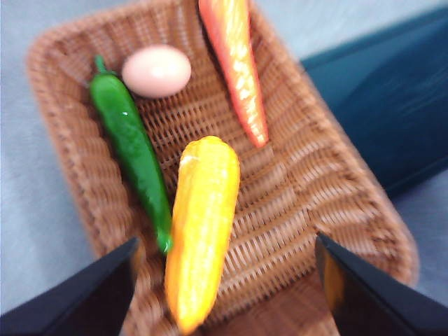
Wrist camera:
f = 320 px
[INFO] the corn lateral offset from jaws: 20 mm left
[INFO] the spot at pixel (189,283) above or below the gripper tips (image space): below
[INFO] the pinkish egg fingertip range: 193 mm
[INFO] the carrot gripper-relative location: 7 mm right, 54 mm up, 178 mm forward
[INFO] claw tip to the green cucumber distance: 163 mm
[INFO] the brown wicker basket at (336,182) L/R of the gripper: right
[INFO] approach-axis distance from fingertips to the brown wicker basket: 128 mm
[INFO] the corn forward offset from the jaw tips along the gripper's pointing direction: 89 mm
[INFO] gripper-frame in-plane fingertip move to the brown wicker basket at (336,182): 84 mm right, 28 mm down
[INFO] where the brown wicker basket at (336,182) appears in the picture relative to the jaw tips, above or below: above
